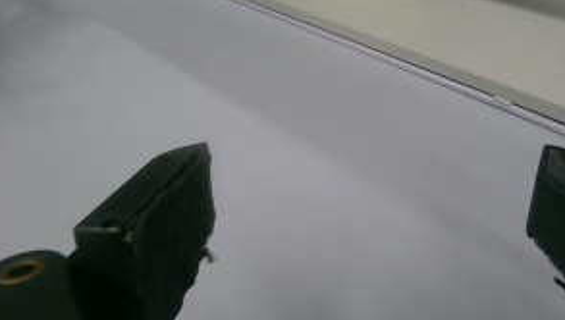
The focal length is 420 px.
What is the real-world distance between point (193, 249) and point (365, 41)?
21.3 centimetres

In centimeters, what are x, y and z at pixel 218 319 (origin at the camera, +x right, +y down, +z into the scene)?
(-2.4, 6.1, 16.6)

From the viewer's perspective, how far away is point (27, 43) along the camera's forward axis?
353mm

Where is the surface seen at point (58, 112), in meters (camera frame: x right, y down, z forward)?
(-0.139, -0.030, 0.279)

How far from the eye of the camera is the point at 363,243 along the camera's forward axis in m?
0.175

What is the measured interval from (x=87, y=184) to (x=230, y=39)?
0.142 meters

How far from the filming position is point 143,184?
7.8cm

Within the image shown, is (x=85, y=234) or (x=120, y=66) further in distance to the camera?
(x=120, y=66)

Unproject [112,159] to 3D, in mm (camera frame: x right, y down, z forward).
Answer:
(-92, -1, 240)

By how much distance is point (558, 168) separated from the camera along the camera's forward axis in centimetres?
7.8

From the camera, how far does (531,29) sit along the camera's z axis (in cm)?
23.2

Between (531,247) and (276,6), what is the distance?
0.237 metres

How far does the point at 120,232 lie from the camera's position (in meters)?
0.065

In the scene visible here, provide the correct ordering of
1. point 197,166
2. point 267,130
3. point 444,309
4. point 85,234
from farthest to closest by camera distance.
point 267,130 > point 444,309 > point 197,166 > point 85,234

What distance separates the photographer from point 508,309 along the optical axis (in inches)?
5.71

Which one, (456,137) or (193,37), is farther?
(193,37)

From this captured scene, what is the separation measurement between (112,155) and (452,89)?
0.194 metres

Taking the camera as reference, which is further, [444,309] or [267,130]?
[267,130]

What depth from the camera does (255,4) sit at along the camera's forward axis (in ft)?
1.083

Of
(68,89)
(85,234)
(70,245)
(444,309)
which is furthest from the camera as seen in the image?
(68,89)

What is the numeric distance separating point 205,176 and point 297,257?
9.7cm

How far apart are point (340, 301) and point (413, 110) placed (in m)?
0.115

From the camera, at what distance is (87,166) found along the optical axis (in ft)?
0.786
